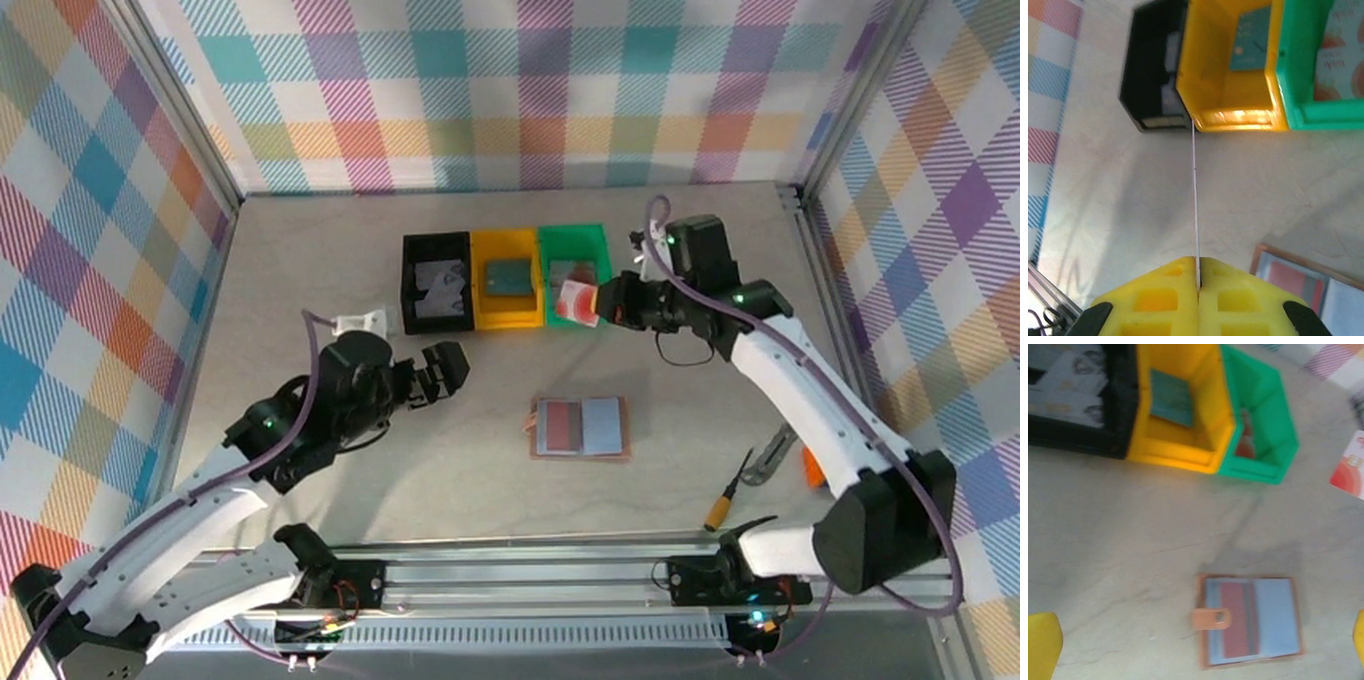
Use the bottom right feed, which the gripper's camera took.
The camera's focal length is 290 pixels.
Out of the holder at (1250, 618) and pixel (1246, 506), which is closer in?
The holder at (1250, 618)
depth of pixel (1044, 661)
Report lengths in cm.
8.5cm
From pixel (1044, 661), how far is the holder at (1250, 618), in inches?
12.2in
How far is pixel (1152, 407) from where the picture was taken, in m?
0.391m
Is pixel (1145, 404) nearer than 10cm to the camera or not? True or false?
False
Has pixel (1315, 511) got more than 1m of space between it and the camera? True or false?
False
